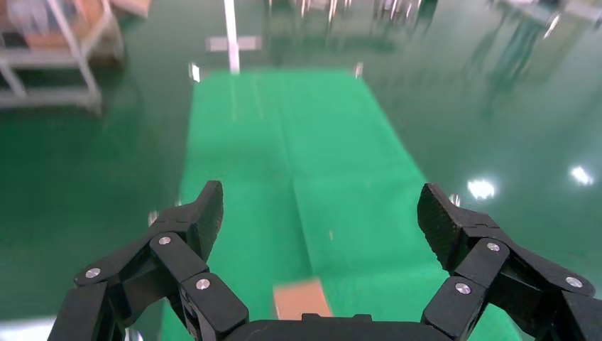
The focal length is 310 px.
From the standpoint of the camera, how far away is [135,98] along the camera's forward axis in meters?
1.828

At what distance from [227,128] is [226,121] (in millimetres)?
36

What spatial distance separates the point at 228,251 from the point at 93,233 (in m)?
0.885

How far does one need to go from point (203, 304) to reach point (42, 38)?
6.303 ft

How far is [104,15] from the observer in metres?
1.778

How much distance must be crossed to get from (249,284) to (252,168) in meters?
0.293

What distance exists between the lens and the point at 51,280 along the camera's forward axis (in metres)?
1.052

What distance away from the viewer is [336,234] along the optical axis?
61.2 centimetres

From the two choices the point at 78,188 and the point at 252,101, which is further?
the point at 78,188

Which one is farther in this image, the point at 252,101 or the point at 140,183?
the point at 140,183

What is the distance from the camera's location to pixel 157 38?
2422mm

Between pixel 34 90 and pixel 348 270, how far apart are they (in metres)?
2.157

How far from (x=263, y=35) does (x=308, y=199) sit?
2.278 meters

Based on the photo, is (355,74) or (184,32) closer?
(355,74)

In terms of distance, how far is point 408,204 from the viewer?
0.659m

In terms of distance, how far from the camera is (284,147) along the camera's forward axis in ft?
2.619

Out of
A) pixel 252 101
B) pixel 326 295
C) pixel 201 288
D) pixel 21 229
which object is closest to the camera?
pixel 201 288

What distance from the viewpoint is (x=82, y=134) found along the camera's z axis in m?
1.596

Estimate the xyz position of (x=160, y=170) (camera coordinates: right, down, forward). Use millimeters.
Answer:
(-654, -17, 1413)

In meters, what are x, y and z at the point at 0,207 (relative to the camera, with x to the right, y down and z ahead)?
(-1.256, 0.141, 1.275)

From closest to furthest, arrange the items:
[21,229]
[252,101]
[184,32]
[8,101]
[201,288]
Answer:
[201,288], [252,101], [21,229], [8,101], [184,32]

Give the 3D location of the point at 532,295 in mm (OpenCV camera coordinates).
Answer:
(67, 35, 89)

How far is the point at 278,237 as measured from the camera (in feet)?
2.007
